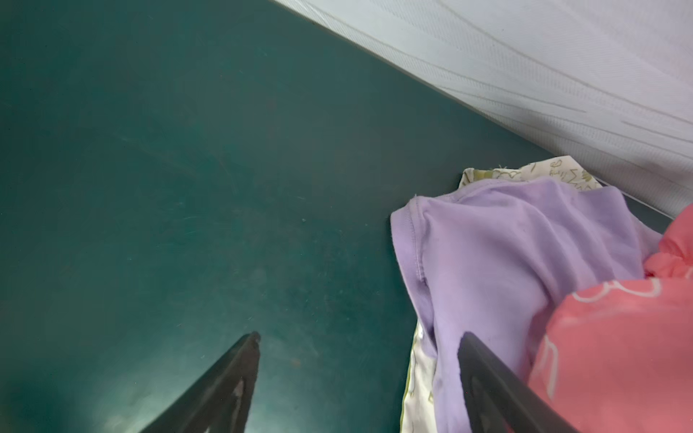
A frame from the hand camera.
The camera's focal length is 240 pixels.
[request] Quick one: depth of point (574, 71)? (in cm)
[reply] 18.6
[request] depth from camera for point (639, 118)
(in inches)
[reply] 7.8
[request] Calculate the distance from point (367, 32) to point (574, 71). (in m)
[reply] 0.170
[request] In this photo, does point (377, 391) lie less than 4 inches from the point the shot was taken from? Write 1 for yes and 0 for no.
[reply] 0
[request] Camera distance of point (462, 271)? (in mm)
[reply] 168
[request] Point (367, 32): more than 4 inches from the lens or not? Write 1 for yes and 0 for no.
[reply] 1
